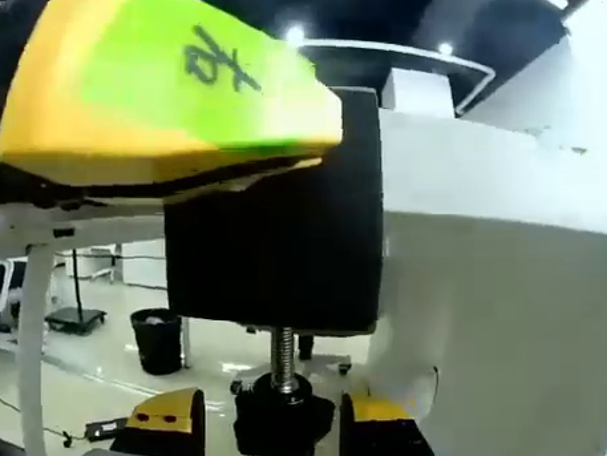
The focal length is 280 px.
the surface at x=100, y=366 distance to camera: 1.05m
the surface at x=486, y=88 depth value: 2.95m
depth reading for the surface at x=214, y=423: 0.80m
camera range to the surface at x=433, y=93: 2.88m
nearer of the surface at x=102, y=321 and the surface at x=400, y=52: The surface at x=102, y=321
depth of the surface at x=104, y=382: 0.93m
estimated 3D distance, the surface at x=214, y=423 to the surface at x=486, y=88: 4.53m
